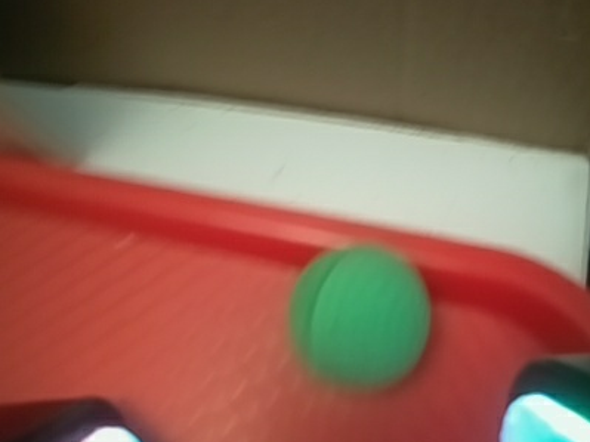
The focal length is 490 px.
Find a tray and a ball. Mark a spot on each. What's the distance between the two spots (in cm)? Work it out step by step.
Tray: at (40, 281), depth: about 17.3 cm
Ball: at (360, 309), depth: about 12.6 cm
Offset in the image plane: about 11.3 cm
Depth offset = 17.3 - 12.6 = 4.7 cm
Total distance = sqrt(offset in the image plane^2 + depth offset^2) = sqrt(11.3^2 + 4.7^2) = 12.2 cm
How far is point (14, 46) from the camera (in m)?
0.179
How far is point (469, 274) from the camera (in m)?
0.147
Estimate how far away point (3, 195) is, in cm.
17.6
